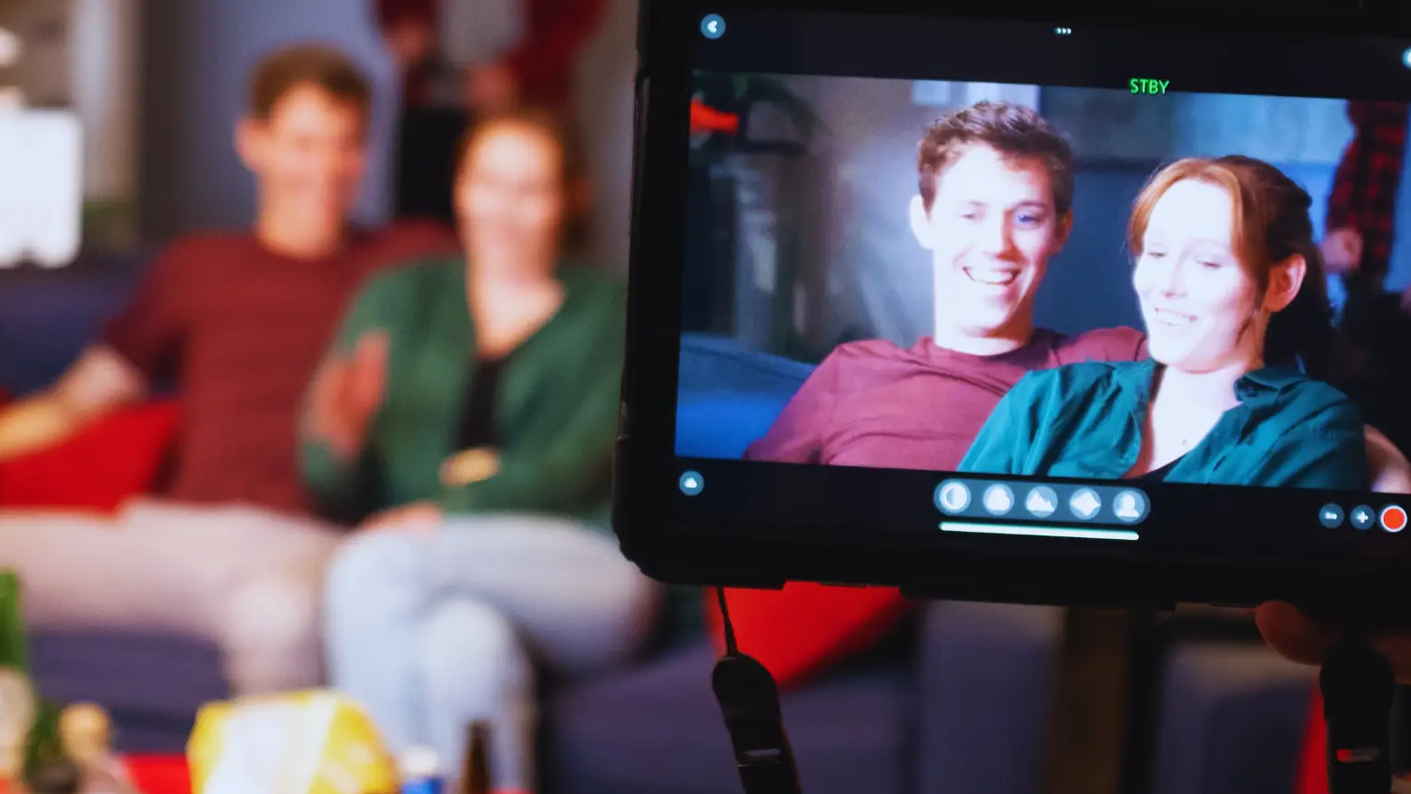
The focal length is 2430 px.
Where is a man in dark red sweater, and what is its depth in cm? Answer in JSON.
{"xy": [225, 443], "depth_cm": 329.7}
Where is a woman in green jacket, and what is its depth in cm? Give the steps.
Position in the image: (476, 464)
Endpoints: (453, 766), (509, 117)
Apparent size = √((509 - 453)² + (766 - 117)²) = 651 px
Real size ≈ 84.0 cm
Distance from the camera = focal length · real size / apparent size = 2430 · 84.0 / 651 = 313.5 cm
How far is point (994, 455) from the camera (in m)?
1.683
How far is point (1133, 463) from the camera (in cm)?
168.4
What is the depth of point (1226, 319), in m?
1.671
